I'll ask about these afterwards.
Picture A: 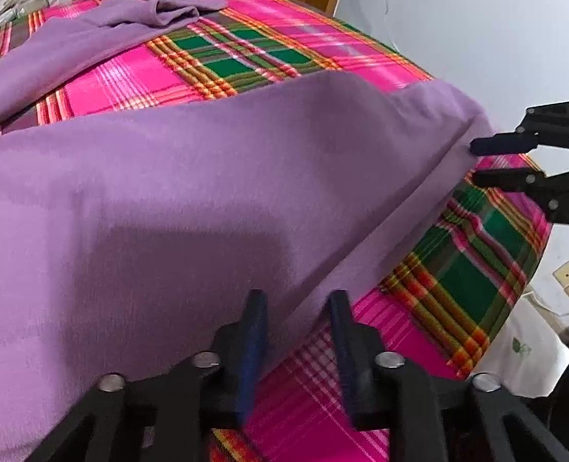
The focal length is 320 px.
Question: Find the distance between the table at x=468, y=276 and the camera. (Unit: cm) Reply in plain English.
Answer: In camera coordinates, the table at x=468, y=276 has a depth of 17.5 centimeters.

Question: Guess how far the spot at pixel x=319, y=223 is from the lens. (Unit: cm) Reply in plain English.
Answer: The spot at pixel x=319, y=223 lies at roughly 17.1 centimeters from the camera.

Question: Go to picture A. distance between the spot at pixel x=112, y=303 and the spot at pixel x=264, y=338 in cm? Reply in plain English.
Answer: Straight-line distance, the spot at pixel x=112, y=303 to the spot at pixel x=264, y=338: 7.1 centimeters.

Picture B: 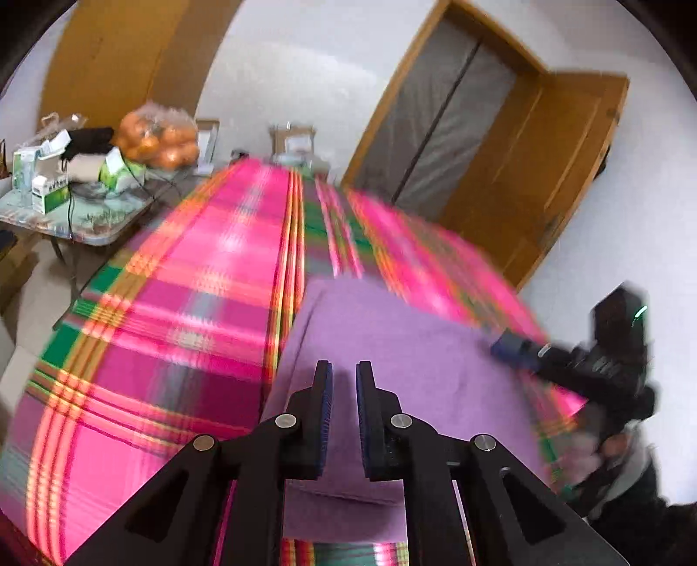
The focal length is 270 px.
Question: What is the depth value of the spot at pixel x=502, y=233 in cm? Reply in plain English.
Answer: In camera coordinates, the spot at pixel x=502, y=233 has a depth of 120.7 centimeters.

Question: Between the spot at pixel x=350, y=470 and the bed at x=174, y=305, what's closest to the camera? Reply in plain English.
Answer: The spot at pixel x=350, y=470 and the bed at x=174, y=305 differ in depth, and the closer of them is the spot at pixel x=350, y=470.

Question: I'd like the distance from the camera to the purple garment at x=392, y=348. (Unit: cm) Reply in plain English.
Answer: The purple garment at x=392, y=348 has a depth from the camera of 19.3 centimeters.

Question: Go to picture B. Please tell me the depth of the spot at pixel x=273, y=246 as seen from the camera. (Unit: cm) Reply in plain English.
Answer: As far as I can tell, the spot at pixel x=273, y=246 is 30.2 centimeters from the camera.

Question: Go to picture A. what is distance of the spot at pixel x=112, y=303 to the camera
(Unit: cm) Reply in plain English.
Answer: The range from the camera to the spot at pixel x=112, y=303 is 12.6 centimeters.

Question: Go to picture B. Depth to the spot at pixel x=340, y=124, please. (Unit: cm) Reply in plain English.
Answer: In camera coordinates, the spot at pixel x=340, y=124 has a depth of 122.9 centimeters.

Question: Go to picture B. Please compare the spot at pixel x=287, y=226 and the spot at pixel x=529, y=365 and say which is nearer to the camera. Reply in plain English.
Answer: Checking the spot at pixel x=287, y=226 against the spot at pixel x=529, y=365, the one with less depth is the spot at pixel x=529, y=365.

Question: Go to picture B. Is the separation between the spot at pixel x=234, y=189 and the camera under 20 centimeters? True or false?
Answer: false

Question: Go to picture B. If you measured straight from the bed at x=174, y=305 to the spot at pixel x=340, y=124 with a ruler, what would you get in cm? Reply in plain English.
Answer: The distance from the bed at x=174, y=305 to the spot at pixel x=340, y=124 is 141.8 centimeters.

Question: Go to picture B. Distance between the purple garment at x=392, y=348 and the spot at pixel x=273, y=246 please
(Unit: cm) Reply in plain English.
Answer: distance from the purple garment at x=392, y=348 to the spot at pixel x=273, y=246 is roughly 18.8 centimeters

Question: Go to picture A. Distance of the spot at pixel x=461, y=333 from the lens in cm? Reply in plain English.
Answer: The spot at pixel x=461, y=333 has a depth from the camera of 15.1 centimeters.

